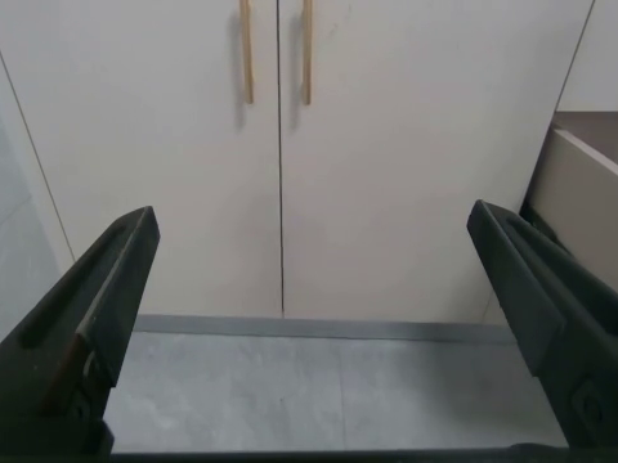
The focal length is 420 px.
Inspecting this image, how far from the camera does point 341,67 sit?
606mm

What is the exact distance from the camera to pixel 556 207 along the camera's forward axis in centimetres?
67.2

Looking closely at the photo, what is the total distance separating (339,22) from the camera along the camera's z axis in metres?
0.571

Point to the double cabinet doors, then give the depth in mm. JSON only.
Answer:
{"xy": [280, 129], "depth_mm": 656}

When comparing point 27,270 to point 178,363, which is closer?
point 27,270

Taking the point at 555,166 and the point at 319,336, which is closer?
the point at 555,166

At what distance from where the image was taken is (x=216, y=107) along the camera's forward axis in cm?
63.2

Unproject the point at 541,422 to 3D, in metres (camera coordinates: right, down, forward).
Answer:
(0.471, 0.389, 0.860)

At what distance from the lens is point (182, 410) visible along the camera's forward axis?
84.0 cm

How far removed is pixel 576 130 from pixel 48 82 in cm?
81.3

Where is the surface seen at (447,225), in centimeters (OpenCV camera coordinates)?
(24.8, -1.0, 76.6)

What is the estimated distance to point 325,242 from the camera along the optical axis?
2.577 ft

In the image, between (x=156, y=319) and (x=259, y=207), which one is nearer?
(x=259, y=207)

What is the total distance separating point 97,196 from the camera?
2.325 feet

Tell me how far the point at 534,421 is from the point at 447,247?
415mm

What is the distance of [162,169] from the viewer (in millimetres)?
687

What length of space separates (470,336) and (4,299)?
944 millimetres

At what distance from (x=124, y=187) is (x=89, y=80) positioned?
0.590 ft
